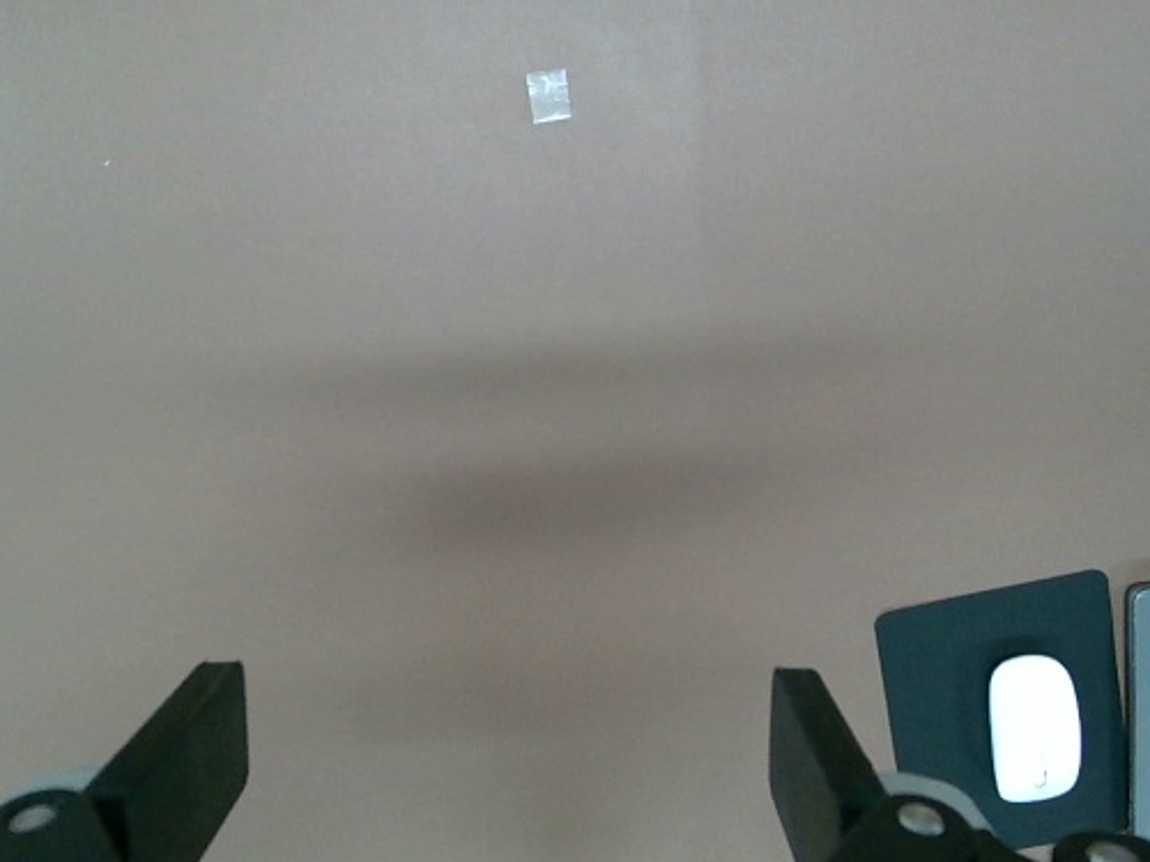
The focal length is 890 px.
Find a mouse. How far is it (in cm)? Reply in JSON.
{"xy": [1036, 727], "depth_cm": 61.1}
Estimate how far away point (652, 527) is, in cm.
60.0
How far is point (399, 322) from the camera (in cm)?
57.3
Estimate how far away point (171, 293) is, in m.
0.57
